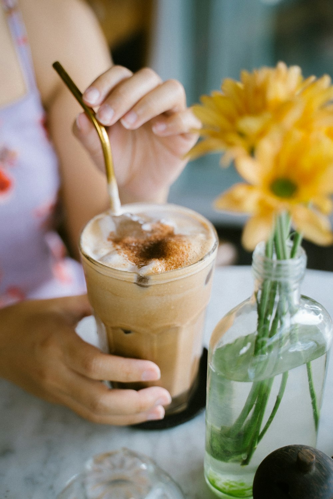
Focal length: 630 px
Estimate the true distance between the iced coffee drink at (x=152, y=289) and the gold metal straw at (x=101, y=137). Answer in m. Round it. Digits only.
Answer: 0.11
From end to end, how long is the iced coffee drink at (x=152, y=289) in m? Round it. Digits only.
Answer: 0.14
I'm wondering whether the iced coffee drink at (x=152, y=289) is less wide than 0.04 meters.
Answer: no
